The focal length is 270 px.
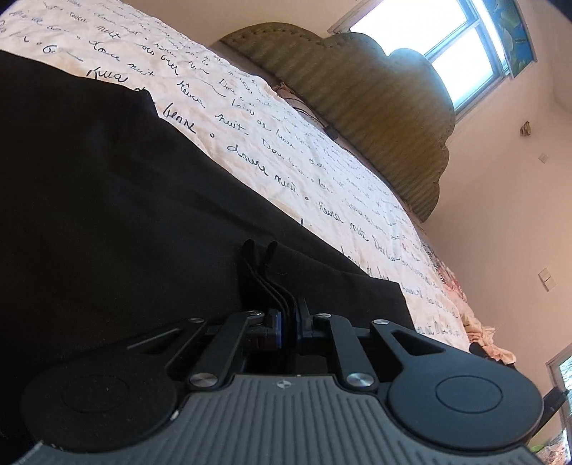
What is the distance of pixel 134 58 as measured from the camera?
192mm

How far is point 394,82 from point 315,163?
50.51 inches

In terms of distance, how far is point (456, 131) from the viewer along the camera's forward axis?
1537 mm

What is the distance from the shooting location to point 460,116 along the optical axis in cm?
145.2

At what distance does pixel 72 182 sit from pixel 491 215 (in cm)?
248.7

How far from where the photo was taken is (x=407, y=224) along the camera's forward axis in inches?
29.15

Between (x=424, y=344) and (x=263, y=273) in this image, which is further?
(x=263, y=273)

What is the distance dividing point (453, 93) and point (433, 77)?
1.065 feet

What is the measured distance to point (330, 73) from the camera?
1159 millimetres

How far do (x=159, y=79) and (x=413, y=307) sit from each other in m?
0.404

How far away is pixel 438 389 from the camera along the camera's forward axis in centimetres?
5.1

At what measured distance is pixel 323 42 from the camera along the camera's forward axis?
3.392ft

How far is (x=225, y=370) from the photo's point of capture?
63 mm

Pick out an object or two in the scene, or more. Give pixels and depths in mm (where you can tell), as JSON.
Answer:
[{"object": "script-printed bedspread", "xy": [286, 150], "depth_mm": 331}, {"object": "black pants", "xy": [108, 196], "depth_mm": 98}, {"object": "black drawstring cords", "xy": [262, 272]}]

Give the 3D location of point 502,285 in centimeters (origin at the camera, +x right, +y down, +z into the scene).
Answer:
(168.8, 34.2, 147.8)

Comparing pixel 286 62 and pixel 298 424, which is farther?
pixel 286 62

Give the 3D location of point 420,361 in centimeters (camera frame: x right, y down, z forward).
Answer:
(4.0, 3.5, 6.4)
